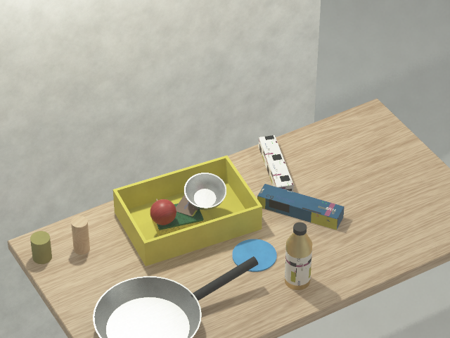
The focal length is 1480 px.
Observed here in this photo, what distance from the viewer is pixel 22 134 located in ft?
12.29

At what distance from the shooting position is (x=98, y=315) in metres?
3.28

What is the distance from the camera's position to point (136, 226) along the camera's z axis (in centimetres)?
343.6

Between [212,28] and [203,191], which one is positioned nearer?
[203,191]

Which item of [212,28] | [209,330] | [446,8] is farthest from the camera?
[446,8]

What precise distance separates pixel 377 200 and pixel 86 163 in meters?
0.81

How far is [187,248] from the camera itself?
136.54 inches

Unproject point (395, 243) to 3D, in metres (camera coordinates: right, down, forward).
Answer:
(0.404, 0.176, 3.502)

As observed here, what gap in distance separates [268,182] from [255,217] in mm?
181

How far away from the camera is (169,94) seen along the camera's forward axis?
3.93 metres

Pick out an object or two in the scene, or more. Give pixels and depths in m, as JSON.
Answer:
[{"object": "coaster", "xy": [256, 251], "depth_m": 3.477}]

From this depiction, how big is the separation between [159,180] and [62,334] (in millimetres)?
906

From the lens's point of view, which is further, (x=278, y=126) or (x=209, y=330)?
(x=278, y=126)

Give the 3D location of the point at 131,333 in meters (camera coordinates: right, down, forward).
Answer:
(-0.209, 0.365, 3.284)

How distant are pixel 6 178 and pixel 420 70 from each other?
6.745ft

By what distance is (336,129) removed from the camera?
3.81 m

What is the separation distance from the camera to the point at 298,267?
333.8 centimetres

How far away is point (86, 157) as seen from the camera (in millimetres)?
3912
